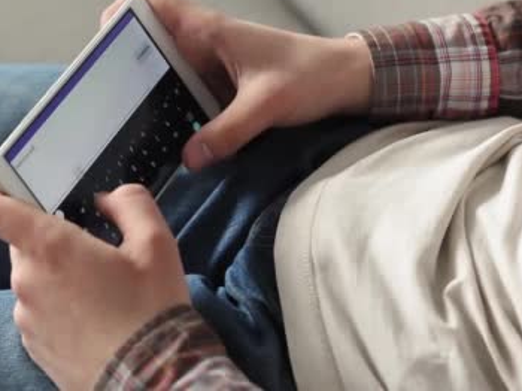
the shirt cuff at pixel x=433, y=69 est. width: 7.5 cm
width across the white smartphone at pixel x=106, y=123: 8.6 cm
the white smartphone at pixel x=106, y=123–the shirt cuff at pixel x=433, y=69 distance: 20.2 cm
